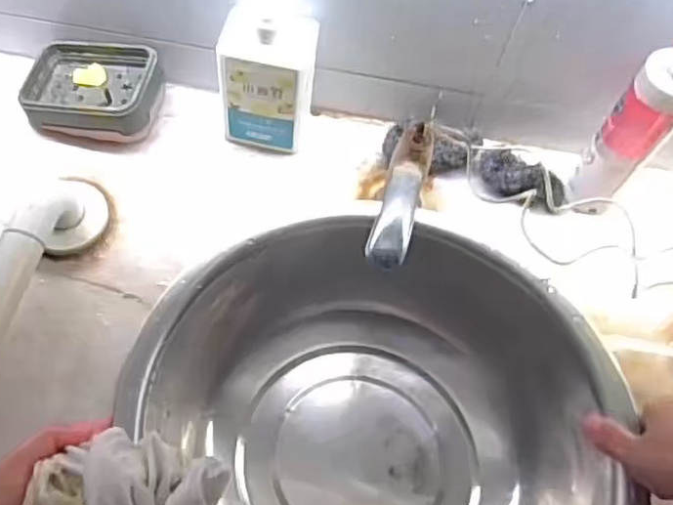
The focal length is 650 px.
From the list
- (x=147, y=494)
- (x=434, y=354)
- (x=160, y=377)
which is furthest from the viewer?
(x=434, y=354)

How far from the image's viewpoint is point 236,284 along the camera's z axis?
528 millimetres

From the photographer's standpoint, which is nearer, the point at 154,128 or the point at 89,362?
the point at 89,362

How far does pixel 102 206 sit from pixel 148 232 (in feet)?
0.173

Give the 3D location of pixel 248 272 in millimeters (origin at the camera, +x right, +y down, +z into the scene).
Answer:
(-73, 16, 531)

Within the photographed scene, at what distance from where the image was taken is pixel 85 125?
0.614 meters

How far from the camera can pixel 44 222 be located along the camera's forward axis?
1.692 feet

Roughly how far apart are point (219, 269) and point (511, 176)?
0.293 meters

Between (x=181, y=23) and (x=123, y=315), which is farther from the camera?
(x=181, y=23)

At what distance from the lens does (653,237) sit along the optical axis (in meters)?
0.692

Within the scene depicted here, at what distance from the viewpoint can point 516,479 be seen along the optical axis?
556 mm

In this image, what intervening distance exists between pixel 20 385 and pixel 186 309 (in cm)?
14.6

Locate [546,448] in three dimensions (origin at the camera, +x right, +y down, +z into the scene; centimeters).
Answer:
(16.2, 15.3, 53.9)

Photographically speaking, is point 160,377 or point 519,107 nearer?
point 160,377

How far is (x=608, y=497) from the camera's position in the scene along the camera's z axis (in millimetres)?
474

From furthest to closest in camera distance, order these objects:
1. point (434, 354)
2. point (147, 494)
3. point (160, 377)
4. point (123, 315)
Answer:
point (434, 354) > point (123, 315) > point (160, 377) > point (147, 494)

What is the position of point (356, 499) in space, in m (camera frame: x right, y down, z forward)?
(0.015, 0.208, 0.562)

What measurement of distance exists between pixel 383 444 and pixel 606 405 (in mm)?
184

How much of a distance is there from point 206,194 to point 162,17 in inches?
7.07

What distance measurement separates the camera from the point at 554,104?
0.624 metres

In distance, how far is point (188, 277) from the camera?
507 mm

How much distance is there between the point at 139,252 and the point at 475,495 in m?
0.357

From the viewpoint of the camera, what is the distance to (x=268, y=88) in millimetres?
570
